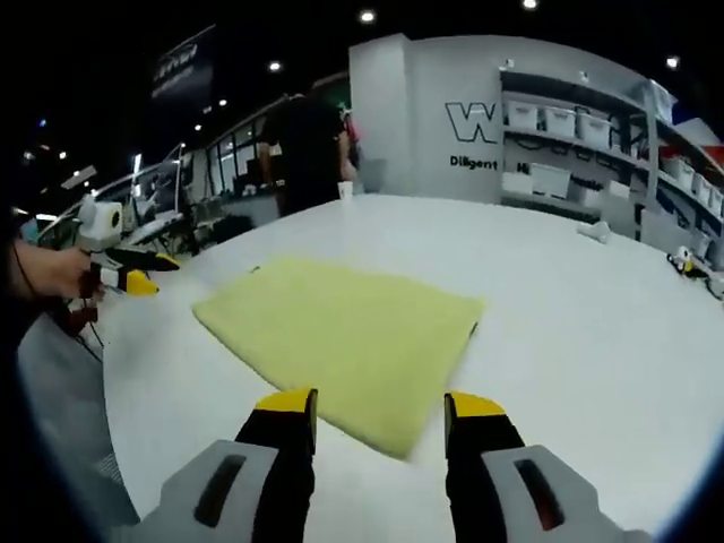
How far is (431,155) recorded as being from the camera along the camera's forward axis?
2.350 metres

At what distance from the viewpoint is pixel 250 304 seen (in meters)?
0.309

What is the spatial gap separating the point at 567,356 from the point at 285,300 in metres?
0.355

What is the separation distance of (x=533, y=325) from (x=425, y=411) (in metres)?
0.173

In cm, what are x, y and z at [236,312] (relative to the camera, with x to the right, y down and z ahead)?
(-19.2, 4.3, 29.2)

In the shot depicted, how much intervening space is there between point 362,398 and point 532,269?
1.167 feet

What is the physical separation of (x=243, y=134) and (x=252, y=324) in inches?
231.80

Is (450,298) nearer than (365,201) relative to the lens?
Yes

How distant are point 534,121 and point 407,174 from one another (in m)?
1.456

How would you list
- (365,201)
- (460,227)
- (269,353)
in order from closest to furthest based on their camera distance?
(269,353) → (460,227) → (365,201)

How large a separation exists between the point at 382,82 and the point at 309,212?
7.248 ft

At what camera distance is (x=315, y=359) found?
0.220m

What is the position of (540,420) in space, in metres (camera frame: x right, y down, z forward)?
(0.131, 0.110, 0.133)

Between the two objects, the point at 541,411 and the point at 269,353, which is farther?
the point at 269,353

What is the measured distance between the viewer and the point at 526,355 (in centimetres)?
19.7

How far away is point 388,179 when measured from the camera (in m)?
2.473

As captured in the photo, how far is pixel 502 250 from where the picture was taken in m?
0.434

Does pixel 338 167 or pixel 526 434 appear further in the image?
pixel 338 167

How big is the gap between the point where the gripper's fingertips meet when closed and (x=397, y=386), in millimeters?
66

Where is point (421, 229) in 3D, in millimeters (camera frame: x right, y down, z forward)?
(114, -131, 575)

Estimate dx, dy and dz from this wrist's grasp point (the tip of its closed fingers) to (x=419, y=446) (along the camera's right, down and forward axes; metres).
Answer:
(0.019, 0.060, 0.010)

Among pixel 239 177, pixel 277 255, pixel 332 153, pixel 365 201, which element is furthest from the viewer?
pixel 239 177

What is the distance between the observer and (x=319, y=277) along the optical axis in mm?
368

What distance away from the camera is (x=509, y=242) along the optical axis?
47.3 centimetres

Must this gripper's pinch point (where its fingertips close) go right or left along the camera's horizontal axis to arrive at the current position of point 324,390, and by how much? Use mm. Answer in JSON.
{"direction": "left", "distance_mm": 55}

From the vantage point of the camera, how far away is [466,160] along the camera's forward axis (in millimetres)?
2196

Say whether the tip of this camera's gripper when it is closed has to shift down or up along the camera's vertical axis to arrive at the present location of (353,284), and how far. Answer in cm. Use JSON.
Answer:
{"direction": "up", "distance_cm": 5.2}
